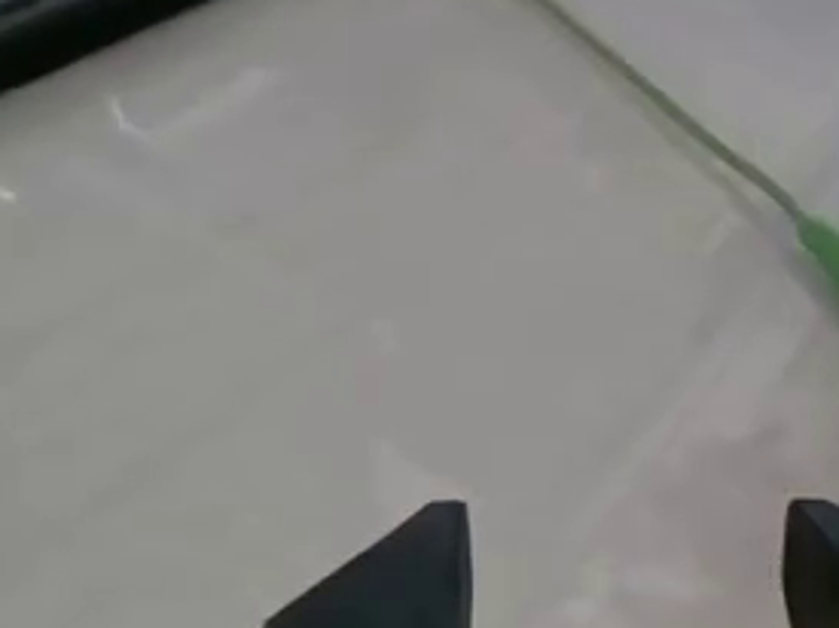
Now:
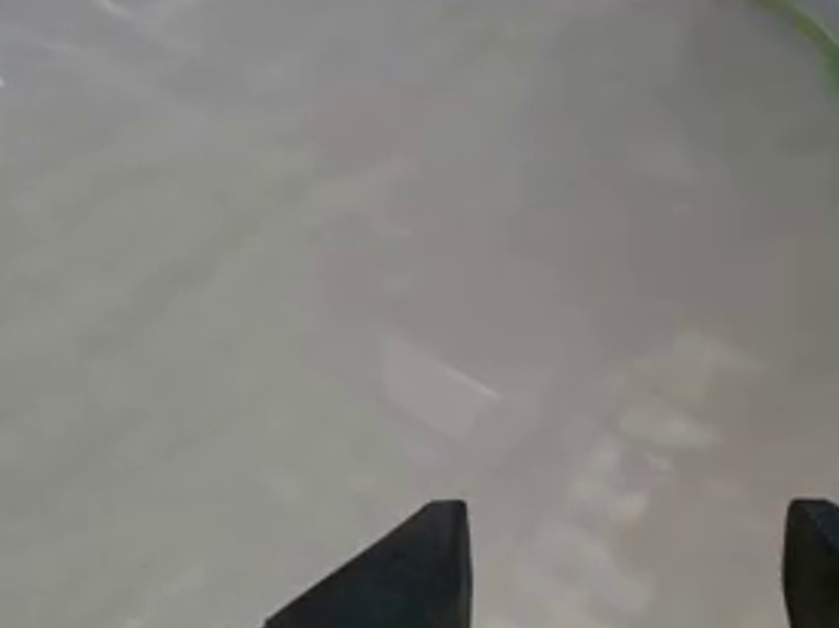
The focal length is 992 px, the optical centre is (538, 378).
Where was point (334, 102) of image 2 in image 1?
[335, 244]
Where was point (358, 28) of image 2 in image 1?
[364, 177]
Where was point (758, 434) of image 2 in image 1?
[714, 584]
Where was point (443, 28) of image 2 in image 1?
[443, 181]
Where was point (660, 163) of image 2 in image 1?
[637, 317]
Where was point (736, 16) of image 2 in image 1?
[717, 184]
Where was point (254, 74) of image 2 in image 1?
[264, 214]
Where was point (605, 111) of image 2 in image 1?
[589, 266]
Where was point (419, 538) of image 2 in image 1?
on the gripper
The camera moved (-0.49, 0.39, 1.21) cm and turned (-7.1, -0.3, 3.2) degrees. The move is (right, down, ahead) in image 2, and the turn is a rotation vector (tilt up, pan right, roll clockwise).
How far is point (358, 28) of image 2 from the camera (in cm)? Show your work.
Same point in image 1: (364, 177)
Lens distortion: small
Corrected for the turn = (364, 177) rotated by (7.1, 0.3, -3.2) degrees = (349, 56)
Disparity in y = 56 - 28 = 28 px
Pixels from centre = 56 - 378 = -322 px
Depth = (focal length * move down - pixels from centre * move ahead) / disparity = (992 * 0.39 - (-322) * 1.21) / 28 = (386.88 - (-389.62)) / 28 = 776.5 / 28 = 27.7 cm
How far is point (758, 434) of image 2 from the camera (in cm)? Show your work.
Same point in image 1: (714, 584)
Lens distortion: small
Corrected for the turn = (714, 584) rotated by (7.1, 0.3, -3.2) degrees = (724, 449)
Disparity in x = 724 - 758 = -34 px
Pixels from centre = 724 - 538 = 186 px
Depth = (focal length * move right - pixels from centre * move ahead) / disparity = (992 * (-0.49) - 186 * 1.21) / (-34) = (-486.08 - 225.06) / (-34) = -711.14 / (-34) = 20.9 cm
